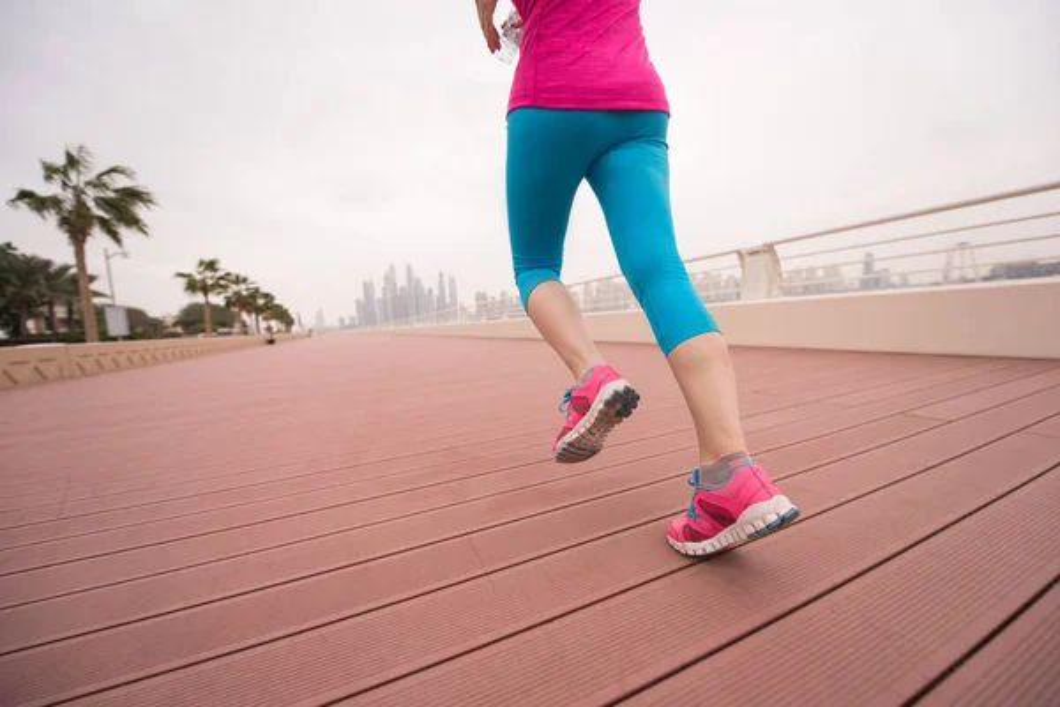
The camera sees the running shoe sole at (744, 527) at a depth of 84.4 centimeters.
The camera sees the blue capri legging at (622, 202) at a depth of 105.9 centimeters.
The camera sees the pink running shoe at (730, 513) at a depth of 87.2 centimeters.
